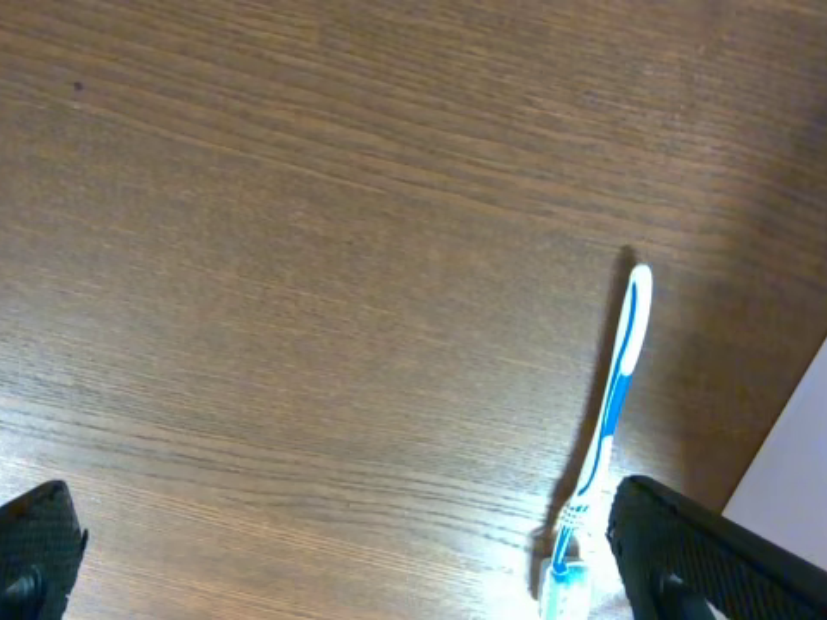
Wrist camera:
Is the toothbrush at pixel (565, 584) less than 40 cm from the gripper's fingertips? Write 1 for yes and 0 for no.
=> 1
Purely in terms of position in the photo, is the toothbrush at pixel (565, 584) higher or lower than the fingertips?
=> lower
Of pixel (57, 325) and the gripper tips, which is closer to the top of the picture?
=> pixel (57, 325)
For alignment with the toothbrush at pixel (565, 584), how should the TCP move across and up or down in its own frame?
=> right by 10.9 cm, down by 17.6 cm
